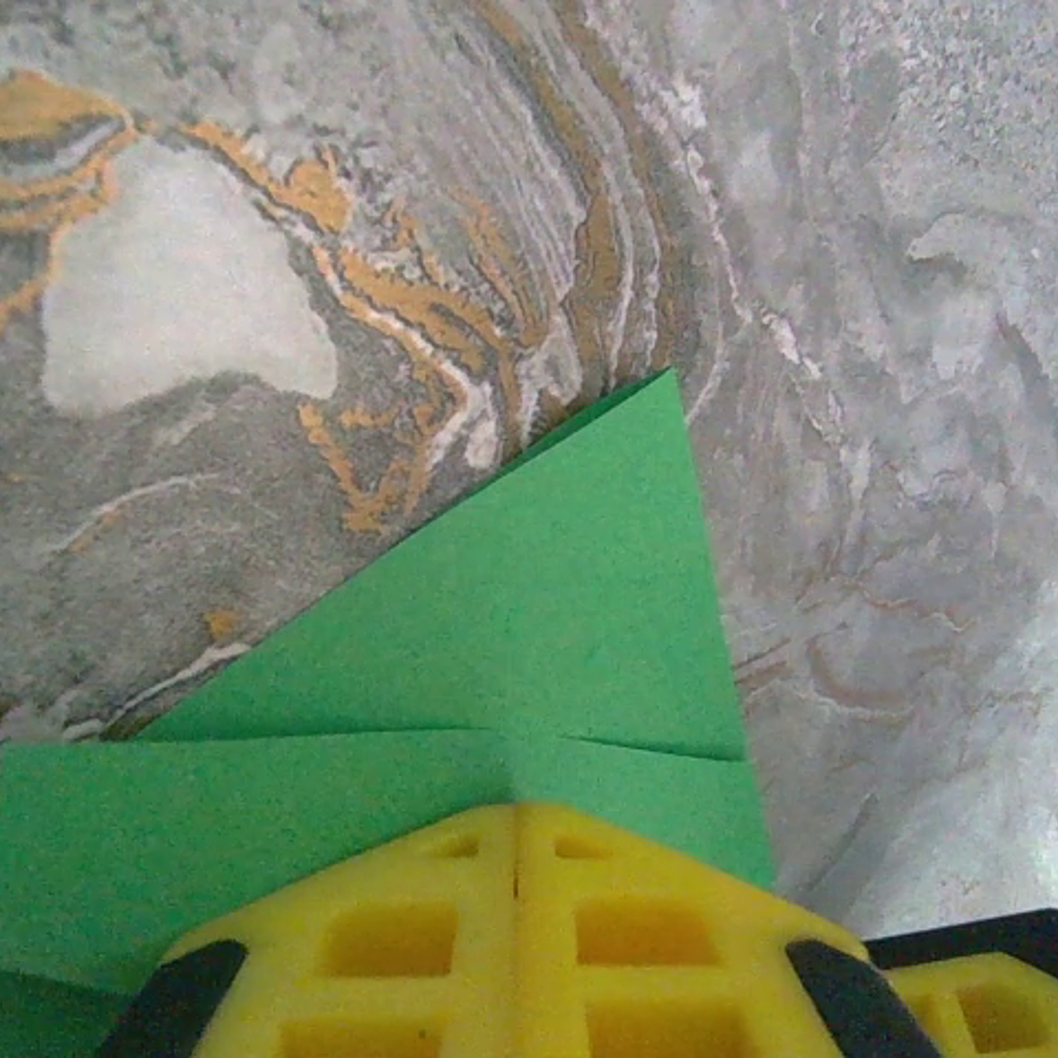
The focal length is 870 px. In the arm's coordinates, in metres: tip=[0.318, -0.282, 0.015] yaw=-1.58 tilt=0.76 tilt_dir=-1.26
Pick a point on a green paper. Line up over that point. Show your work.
Green paper: pixel (106, 849)
Going straight down, the gripper lands at: (499, 848)
Error right in the image ≈ -0.041 m
Error up in the image ≈ 0.021 m
Image right, in the arm's axes = (cos(yaw), sin(yaw)) = (cos(-1.58), sin(-1.58)) = (-0.009, -1.000)
Image up, in the arm's axes = (-sin(yaw), cos(yaw)) = (1.000, -0.009)
Move = error right × image right + error up × image up = -0.041 × (-0.009, -1.000) + 0.021 × (1.000, -0.009) = (0.021, 0.041) m
Goal = tip + move = (0.318, -0.282) + (0.021, 0.041) = (0.339, -0.241) m
Length of the move = √(0.021² + 0.041²) = 0.046 m
Lined up to begin with (within 0.02 m)? 0.046 ≥ 0.02, so no
